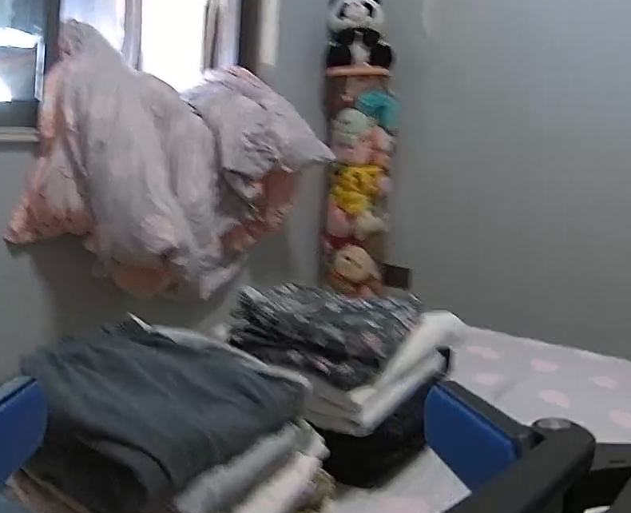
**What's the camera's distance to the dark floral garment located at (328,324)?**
~0.78 metres

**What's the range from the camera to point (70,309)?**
~1.54 metres

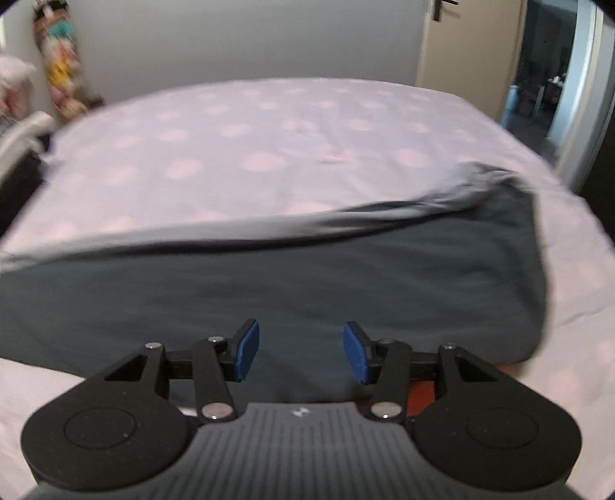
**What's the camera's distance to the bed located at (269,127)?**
~0.59 metres

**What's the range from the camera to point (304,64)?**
~1.45 metres

